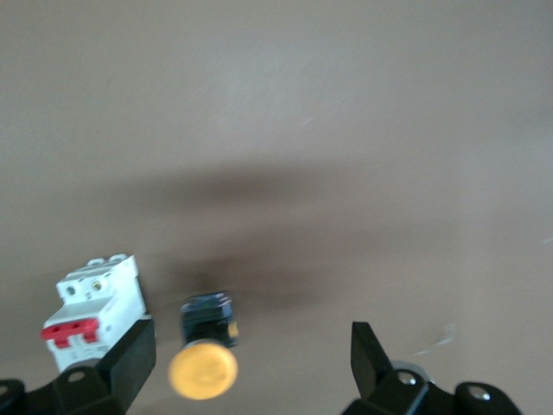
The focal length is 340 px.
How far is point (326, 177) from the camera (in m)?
0.264
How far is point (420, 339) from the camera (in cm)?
29.9
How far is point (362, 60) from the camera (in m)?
0.248
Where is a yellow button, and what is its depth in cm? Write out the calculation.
Position in the image: (202, 369)
Edges: (168, 371), (237, 371)
Size in the image = 237 - 168 = 69 px
True size ≈ 4.1 cm
Depth = focal length * true size / size in the image = 340 * 4.1 / 69 = 20.2 cm
